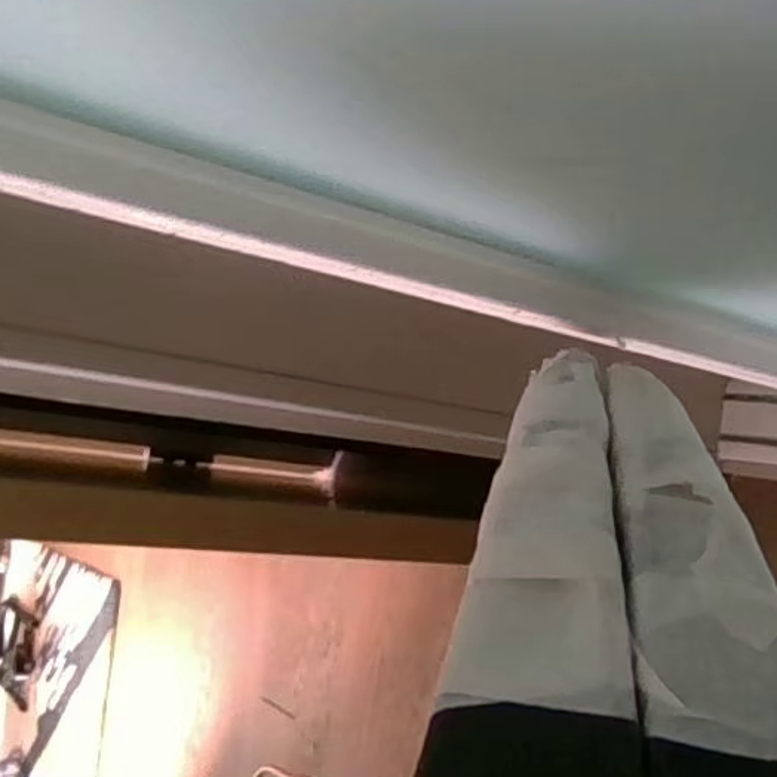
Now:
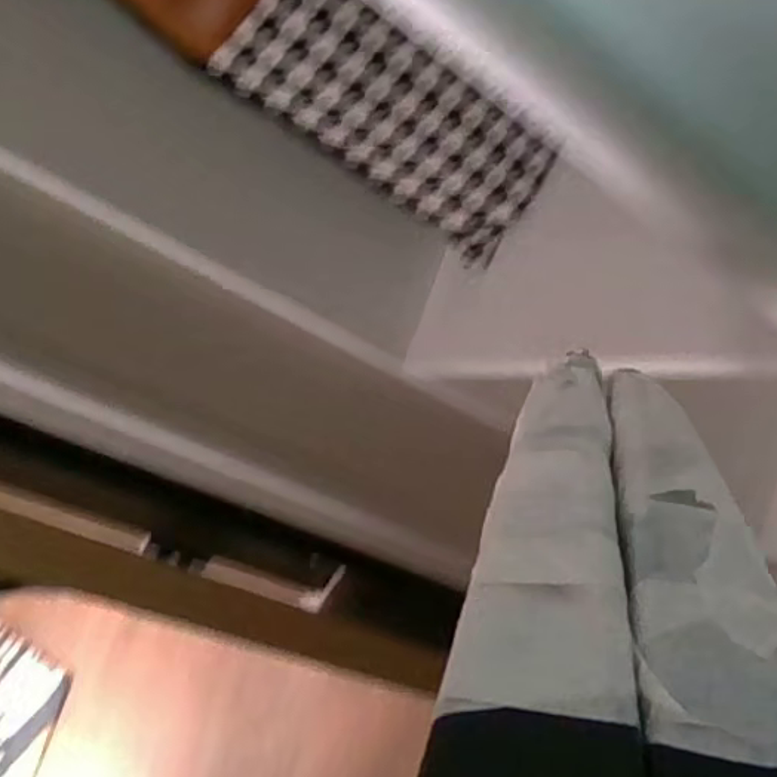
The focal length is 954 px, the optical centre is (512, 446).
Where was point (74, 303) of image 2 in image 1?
out of view
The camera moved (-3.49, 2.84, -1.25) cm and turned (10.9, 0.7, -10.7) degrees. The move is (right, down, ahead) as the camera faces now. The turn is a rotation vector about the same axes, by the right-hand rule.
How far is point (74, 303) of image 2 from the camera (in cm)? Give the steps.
Same point in image 1: out of view, so can't triangulate
Depth by eye ~ 58.7 cm
